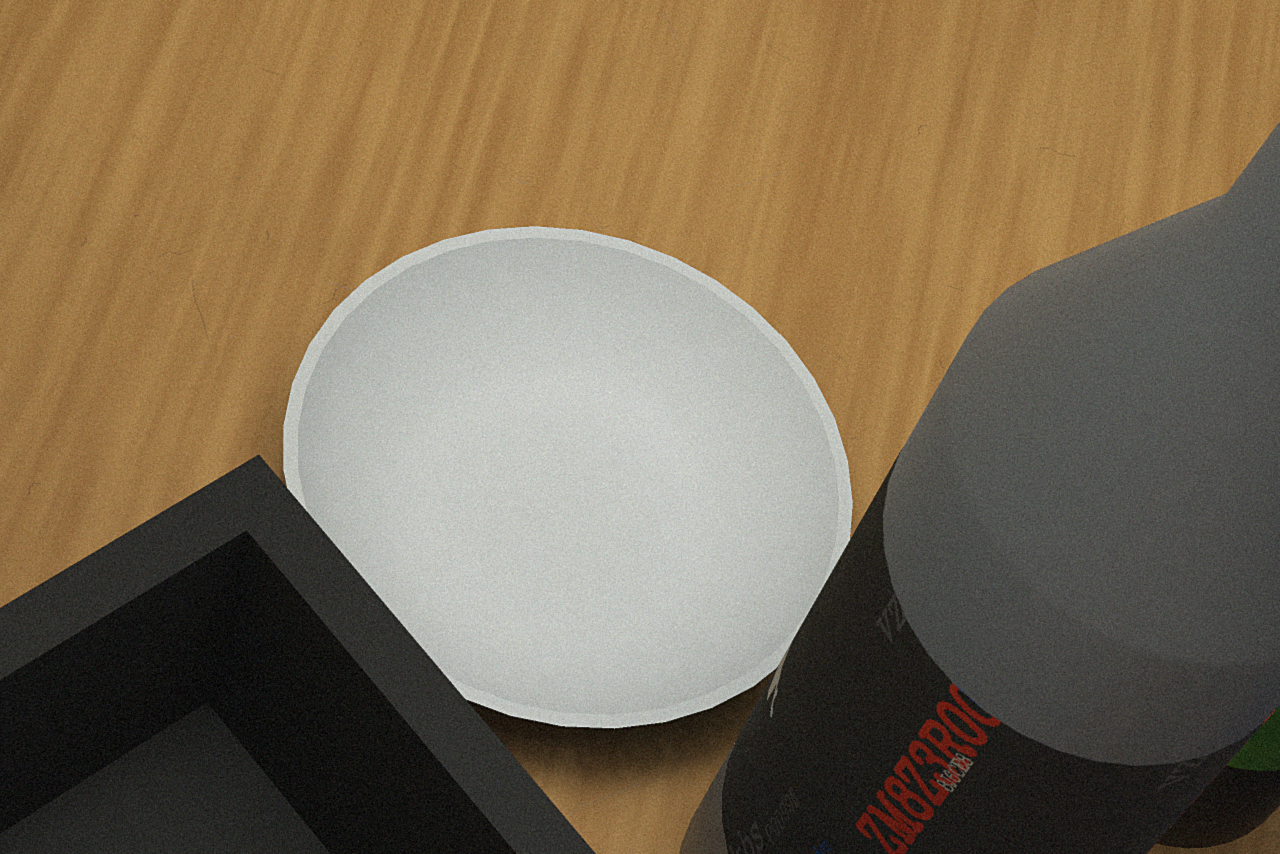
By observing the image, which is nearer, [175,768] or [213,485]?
[213,485]

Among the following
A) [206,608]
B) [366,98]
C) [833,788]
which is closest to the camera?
[833,788]

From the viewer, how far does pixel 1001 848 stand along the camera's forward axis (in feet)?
1.701

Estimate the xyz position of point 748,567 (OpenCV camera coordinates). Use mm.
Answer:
(24, 31, 658)

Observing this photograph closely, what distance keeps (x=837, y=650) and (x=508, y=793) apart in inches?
2.66

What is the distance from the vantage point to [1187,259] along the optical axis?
437mm

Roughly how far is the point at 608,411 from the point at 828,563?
6.8 cm

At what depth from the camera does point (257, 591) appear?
22.51 inches

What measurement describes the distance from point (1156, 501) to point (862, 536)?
82mm

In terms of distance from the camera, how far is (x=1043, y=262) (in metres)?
0.735

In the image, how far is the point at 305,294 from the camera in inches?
26.86

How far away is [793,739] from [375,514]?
13.7cm

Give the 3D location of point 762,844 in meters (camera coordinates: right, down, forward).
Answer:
(0.023, 0.079, 0.570)

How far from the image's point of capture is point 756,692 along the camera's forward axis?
0.654m

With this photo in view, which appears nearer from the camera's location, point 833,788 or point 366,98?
point 833,788

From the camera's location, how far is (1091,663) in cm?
46.5

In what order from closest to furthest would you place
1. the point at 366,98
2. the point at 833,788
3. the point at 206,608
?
1. the point at 833,788
2. the point at 206,608
3. the point at 366,98

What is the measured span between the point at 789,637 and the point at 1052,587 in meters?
0.176

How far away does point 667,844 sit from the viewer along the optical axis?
0.631 meters

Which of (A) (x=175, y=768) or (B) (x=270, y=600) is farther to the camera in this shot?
(A) (x=175, y=768)

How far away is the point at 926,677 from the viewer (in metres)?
0.495

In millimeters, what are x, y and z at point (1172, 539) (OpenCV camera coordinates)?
(79, 17, 447)

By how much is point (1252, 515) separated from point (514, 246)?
10.23 inches
